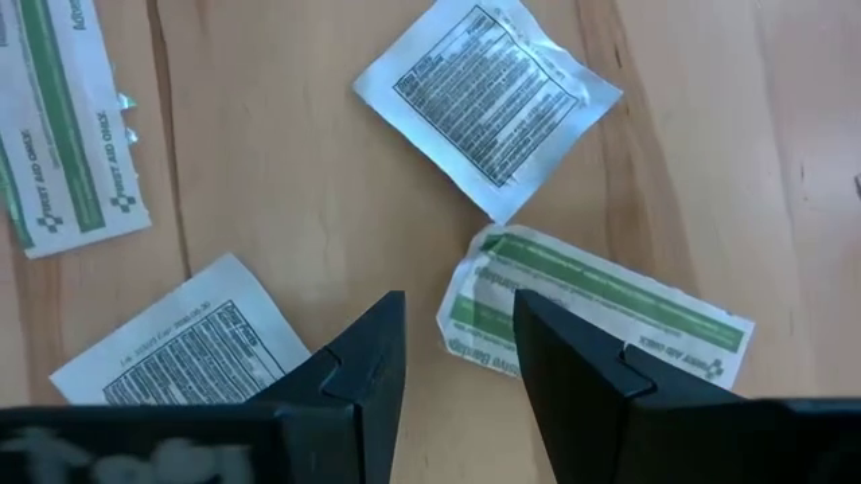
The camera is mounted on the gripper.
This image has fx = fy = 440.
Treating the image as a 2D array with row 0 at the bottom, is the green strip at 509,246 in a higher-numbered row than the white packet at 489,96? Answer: No
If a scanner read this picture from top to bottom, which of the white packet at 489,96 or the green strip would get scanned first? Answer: The white packet
